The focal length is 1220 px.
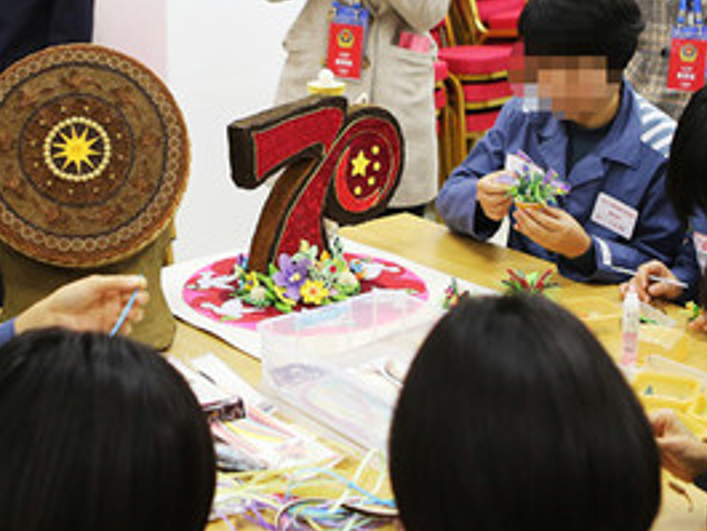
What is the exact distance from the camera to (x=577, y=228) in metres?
2.26

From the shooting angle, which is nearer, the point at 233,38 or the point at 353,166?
the point at 353,166

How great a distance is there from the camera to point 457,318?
98 cm

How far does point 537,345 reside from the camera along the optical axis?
0.94 m

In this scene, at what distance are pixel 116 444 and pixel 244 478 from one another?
656mm

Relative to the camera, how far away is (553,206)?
7.84ft

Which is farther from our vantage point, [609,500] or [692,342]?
[692,342]

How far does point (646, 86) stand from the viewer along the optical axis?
11.1ft

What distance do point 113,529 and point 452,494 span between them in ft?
0.87

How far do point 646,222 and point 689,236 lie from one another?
0.46 ft

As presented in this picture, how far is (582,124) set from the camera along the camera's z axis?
2.47 m

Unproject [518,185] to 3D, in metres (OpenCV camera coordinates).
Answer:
(0.31, -0.15, 2.31)

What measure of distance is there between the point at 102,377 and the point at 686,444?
0.77 meters

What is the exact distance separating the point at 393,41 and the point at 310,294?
1.20 meters

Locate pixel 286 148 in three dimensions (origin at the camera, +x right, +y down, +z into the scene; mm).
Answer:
(-123, -217, 2233)

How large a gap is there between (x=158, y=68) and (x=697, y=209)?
2.58m

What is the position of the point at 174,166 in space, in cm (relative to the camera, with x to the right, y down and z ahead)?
(-30, -17, 206)

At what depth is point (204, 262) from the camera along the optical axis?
245cm

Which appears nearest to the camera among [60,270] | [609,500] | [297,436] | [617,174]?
[609,500]

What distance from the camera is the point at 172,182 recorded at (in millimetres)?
2053

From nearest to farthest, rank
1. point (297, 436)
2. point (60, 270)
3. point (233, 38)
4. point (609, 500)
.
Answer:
point (609, 500), point (297, 436), point (60, 270), point (233, 38)

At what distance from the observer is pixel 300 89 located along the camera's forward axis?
10.6 feet
